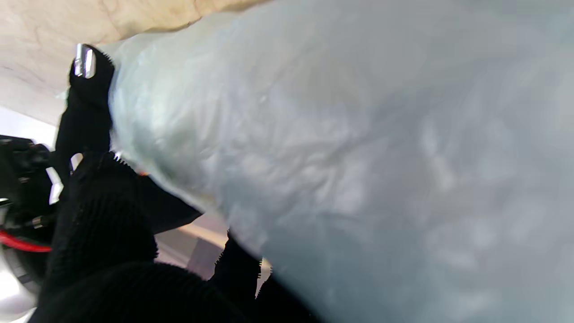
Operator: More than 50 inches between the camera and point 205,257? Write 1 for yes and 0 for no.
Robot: 0
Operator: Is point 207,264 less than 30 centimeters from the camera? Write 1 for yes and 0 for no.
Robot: 0
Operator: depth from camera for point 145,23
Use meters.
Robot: 0.144 meters
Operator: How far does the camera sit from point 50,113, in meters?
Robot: 0.533 meters
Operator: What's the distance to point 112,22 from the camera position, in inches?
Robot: 6.1 inches
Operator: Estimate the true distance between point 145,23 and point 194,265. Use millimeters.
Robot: 606 millimeters
